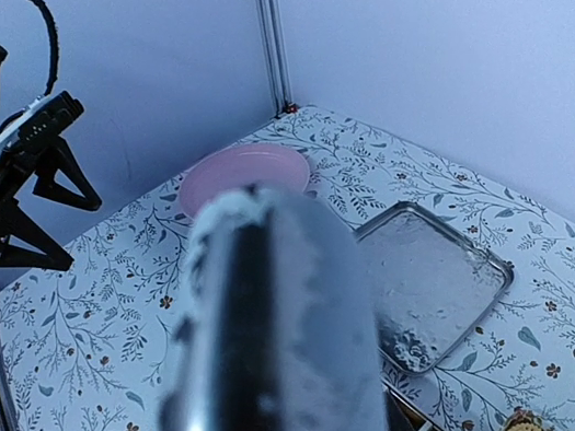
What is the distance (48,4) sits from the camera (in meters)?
0.403

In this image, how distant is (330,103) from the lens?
2.330 feet

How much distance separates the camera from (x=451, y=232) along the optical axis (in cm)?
43.7

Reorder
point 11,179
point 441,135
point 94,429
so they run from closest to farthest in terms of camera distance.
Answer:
point 11,179 → point 94,429 → point 441,135

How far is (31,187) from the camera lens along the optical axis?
49.3 centimetres

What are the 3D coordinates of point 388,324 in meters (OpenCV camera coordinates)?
(0.102, 0.112, 0.361)

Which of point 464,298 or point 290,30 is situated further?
point 290,30

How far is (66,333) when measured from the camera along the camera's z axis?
0.408 m

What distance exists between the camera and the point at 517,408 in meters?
0.267

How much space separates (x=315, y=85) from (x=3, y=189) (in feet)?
1.962

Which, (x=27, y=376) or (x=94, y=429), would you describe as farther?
(x=27, y=376)

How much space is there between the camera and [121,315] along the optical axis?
421 millimetres

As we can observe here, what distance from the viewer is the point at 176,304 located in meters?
0.424

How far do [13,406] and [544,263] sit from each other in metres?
0.677

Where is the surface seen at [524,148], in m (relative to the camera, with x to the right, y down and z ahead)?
(0.328, -0.095, 0.442)

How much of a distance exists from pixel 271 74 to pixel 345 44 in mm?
206

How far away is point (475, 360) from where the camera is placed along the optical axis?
0.314 m

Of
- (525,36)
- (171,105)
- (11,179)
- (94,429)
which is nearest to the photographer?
(11,179)

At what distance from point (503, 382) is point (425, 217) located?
0.237 m

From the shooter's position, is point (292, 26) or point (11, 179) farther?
point (292, 26)

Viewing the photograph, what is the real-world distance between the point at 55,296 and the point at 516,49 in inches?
27.77

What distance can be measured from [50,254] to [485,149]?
0.555 m

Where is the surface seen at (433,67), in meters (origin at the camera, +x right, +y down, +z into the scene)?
(0.212, -0.220, 0.491)
